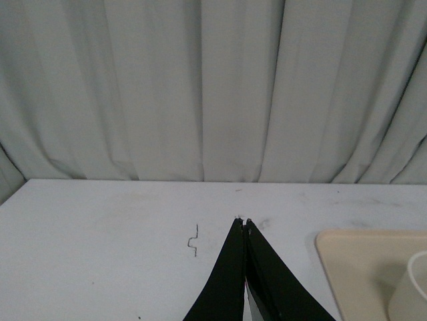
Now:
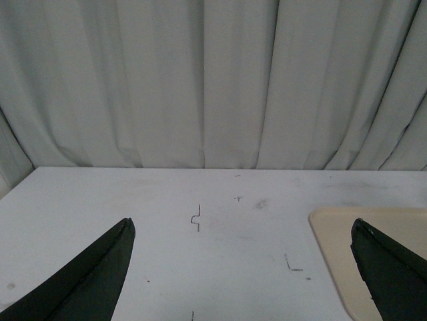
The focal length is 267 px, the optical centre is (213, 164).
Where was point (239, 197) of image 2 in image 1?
[240, 216]
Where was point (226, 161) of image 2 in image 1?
[226, 175]
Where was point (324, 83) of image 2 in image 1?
[333, 94]
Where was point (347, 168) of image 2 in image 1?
[356, 182]
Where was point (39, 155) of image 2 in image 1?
[29, 167]
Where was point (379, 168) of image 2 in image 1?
[390, 182]
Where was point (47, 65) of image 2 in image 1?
[32, 76]
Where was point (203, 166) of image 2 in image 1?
[203, 179]
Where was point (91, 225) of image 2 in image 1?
[81, 248]
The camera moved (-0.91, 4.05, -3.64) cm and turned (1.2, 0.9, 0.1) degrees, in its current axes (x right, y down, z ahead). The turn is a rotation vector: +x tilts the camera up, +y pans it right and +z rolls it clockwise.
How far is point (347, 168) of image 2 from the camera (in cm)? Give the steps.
Same point in image 1: (356, 182)
Lens distortion: small
Without the rotation = (356, 182) rotated by (-1.2, -0.9, -0.1) degrees = (351, 187)
Shift in y = 187 - 168 = 19 px
Pixels from centre = 187 - 164 = 23 px
Depth = (focal length * move down - pixels from centre * move ahead) / shift = (267 * 4.05 - 23 * (-3.64)) / 19 = (1081.35 - (-83.72)) / 19 = 1165.07 / 19 = 61.3 cm
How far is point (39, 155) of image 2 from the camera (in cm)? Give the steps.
Same point in image 1: (29, 167)
Lens distortion: small
Without the rotation = (29, 167) rotated by (-1.2, -0.9, -0.1) degrees = (23, 173)
Shift in y = 173 - 155 = 18 px
Pixels from centre = 173 - 164 = 9 px
Depth = (focal length * move down - pixels from centre * move ahead) / shift = (267 * 4.05 - 9 * (-3.64)) / 18 = (1081.35 - (-32.76)) / 18 = 1114.11 / 18 = 61.9 cm
